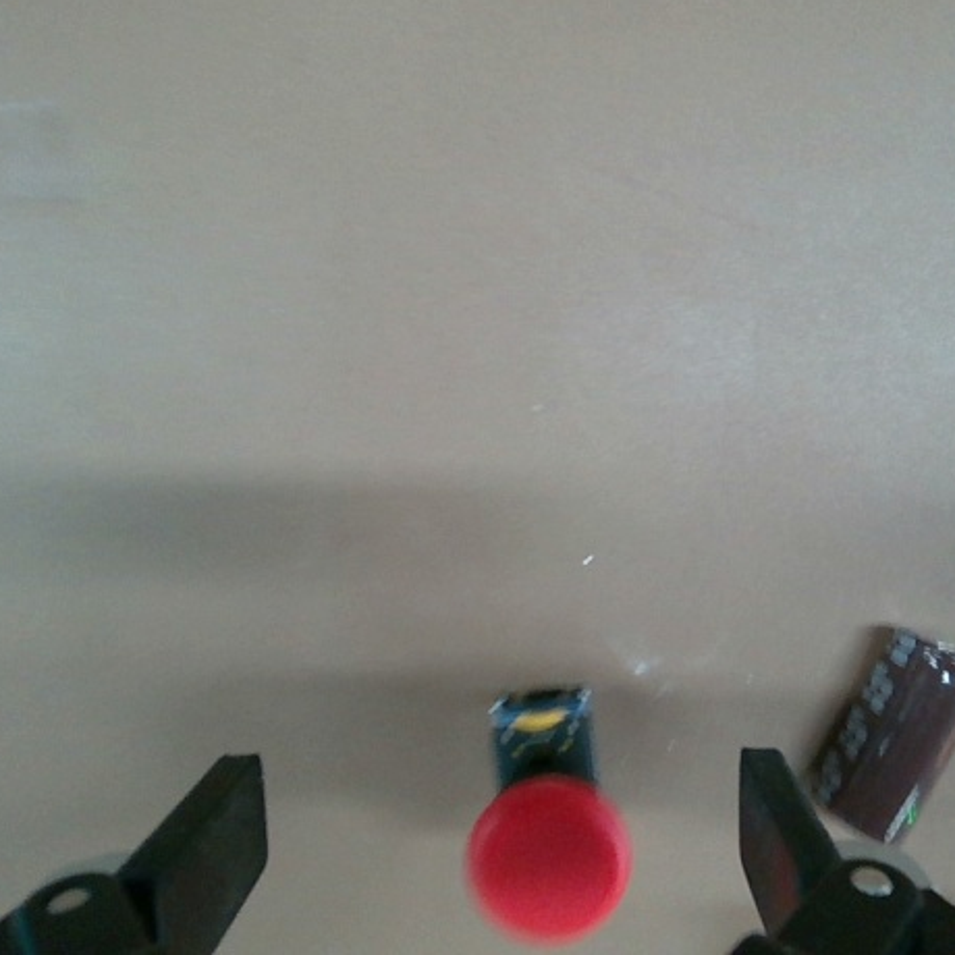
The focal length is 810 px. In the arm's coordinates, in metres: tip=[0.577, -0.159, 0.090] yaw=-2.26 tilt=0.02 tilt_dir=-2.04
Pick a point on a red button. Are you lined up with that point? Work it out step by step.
Red button: pixel (547, 846)
Spot straight below the gripper: (520, 635)
Offset right in the image ≈ 0.007 m
Offset up in the image ≈ -0.028 m
Image right, in the arm's axes = (cos(yaw), sin(yaw)) = (cos(-2.26), sin(-2.26)) = (-0.636, -0.772)
Image up, in the arm's axes = (-sin(yaw), cos(yaw)) = (0.772, -0.636)
Move = offset right × image right + offset up × image up = 0.007 × (-0.636, -0.772) + (-0.028) × (0.772, -0.636) = (-0.026, 0.012) m
New position = tip + move = (0.577, -0.159) + (-0.026, 0.012) = (0.551, -0.147) m
Distance to move = √((-0.026)² + 0.012²) = 0.029 m
Lined up (within 0.02 m)? 0.029 ≥ 0.02, so no
